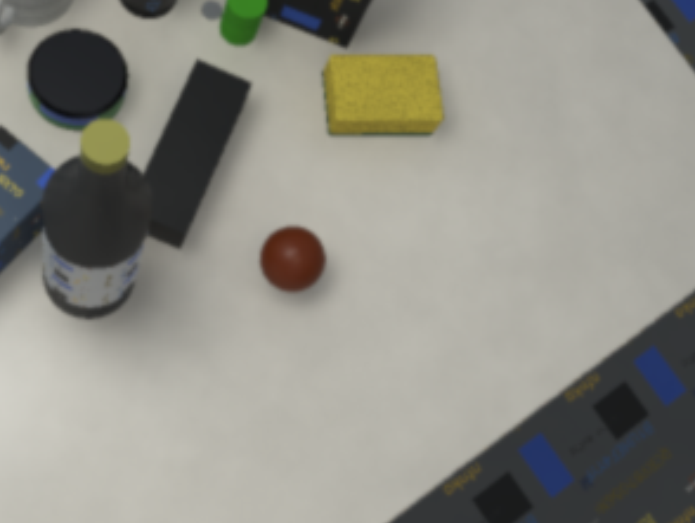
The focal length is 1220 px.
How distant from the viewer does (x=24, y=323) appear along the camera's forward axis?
1.009 m

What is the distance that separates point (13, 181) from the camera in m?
0.958

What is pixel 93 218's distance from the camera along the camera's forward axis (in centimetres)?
82.0

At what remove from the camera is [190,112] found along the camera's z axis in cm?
104.6

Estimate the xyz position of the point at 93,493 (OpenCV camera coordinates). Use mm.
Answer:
(-201, 183, 984)

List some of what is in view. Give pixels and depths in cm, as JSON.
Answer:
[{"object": "cylinder", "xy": [242, 15], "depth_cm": 107.1}, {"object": "can", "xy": [76, 79], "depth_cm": 104.1}, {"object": "block", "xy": [192, 147], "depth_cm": 103.7}]

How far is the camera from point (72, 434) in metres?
0.993

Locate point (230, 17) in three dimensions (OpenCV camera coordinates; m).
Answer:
(-0.104, -0.217, 1.081)

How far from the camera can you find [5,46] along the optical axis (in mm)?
1072

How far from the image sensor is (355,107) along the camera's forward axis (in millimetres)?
1089

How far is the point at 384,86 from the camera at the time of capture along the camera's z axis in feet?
3.614
